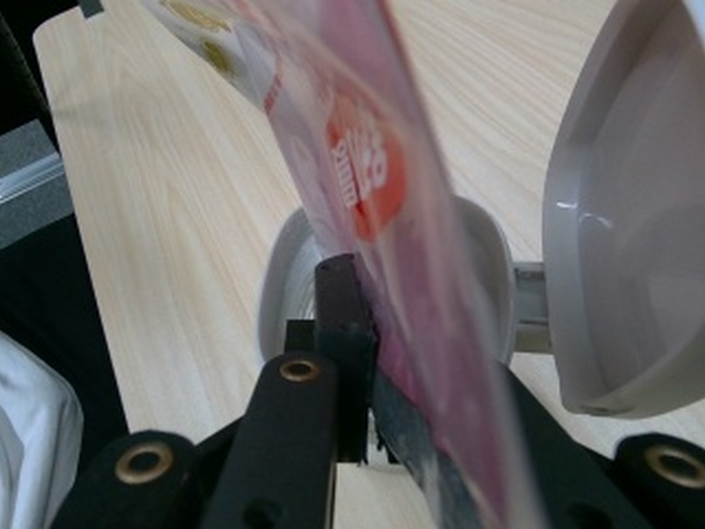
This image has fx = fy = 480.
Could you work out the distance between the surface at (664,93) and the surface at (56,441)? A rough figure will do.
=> They're about 361 mm apart.
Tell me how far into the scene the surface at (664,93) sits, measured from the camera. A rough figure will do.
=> About 101 mm from the camera.
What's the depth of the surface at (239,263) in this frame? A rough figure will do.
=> The depth is 281 mm.
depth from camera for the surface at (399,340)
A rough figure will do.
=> 87 mm or so.
